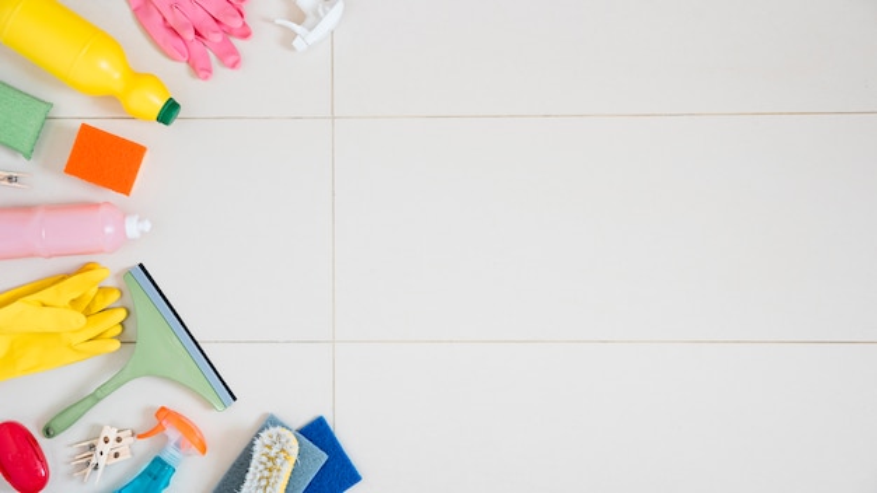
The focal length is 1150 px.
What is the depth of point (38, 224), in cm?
144.4
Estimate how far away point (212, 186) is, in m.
1.502
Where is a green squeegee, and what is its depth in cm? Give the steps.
Pixel: (154, 355)
Opposite edges: (45, 436), (188, 329)
Size in pixels = √((188 − 45)² + (436 − 329)²) = 179 px
Physical size ≈ 22.8 cm
Depth = focal length × physical size / size in pixels = 1150 × 22.8 / 179 = 146.5 cm
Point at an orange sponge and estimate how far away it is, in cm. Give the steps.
Pixel: (105, 158)
Opposite edges: (73, 147), (137, 171)
Size in pixels = √((137 − 73)² + (171 − 147)²) = 68 px
Physical size ≈ 8.7 cm
Depth = focal length × physical size / size in pixels = 1150 × 8.7 / 68 = 147.1 cm
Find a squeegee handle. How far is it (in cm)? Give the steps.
Pixel: (84, 405)
Opposite edges: (42, 434), (129, 371)
Size in pixels = √((129 − 42)² + (434 − 371)²) = 107 px
Physical size ≈ 13.7 cm
Depth = focal length × physical size / size in pixels = 1150 × 13.7 / 107 = 147.2 cm
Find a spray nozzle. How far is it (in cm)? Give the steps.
Pixel: (178, 430)
Opposite edges: (156, 418), (206, 446)
Size in pixels = √((206 − 156)² + (446 − 418)²) = 57 px
Physical size ≈ 7.4 cm
Depth = focal length × physical size / size in pixels = 1150 × 7.4 / 57 = 149.3 cm
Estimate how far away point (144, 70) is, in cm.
150.0
